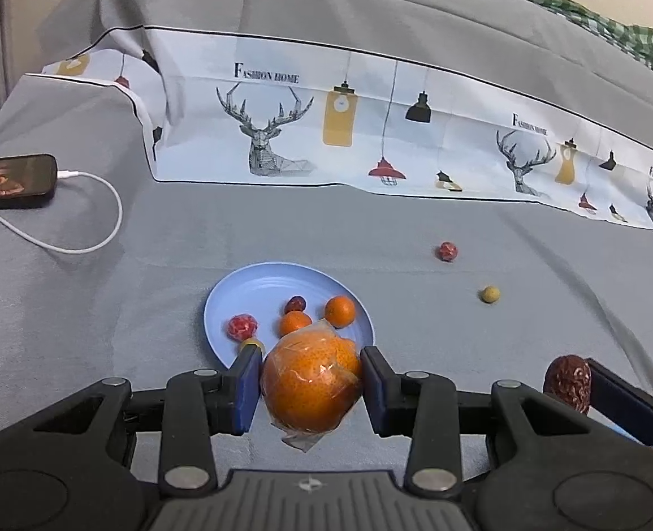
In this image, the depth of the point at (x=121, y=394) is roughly 8.6 centimeters.
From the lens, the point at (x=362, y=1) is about 68.5 centimeters away.
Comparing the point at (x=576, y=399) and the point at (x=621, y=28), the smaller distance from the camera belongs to the point at (x=576, y=399).
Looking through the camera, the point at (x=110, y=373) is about 36.6 centimeters away.
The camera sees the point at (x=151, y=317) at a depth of 44.6 centimeters.
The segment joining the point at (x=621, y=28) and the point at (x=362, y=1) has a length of 80.6 centimeters.
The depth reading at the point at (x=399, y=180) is 81.7 centimeters.
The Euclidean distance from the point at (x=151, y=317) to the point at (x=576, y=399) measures 42.7 centimeters.
